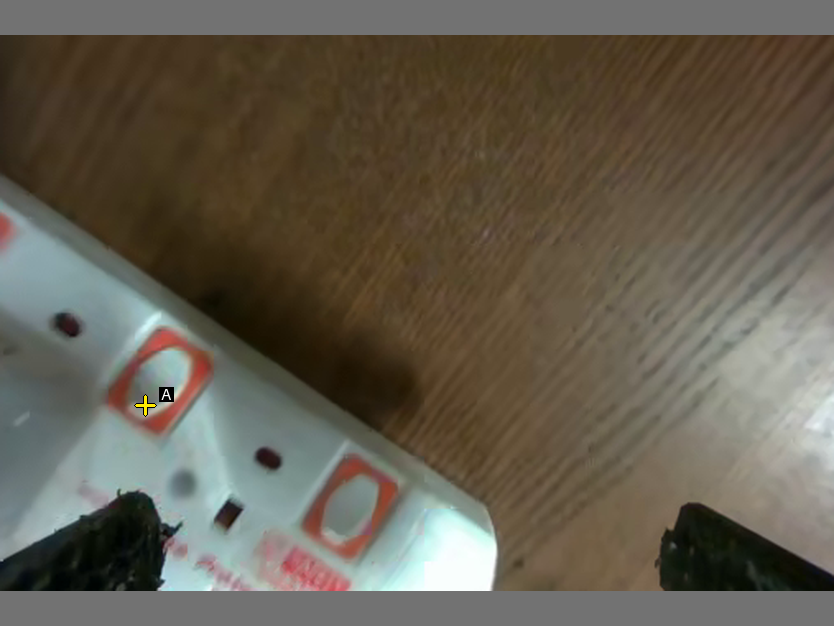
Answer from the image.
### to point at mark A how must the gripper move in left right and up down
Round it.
6 cm to the left and 0 cm up

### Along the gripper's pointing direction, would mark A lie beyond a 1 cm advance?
yes

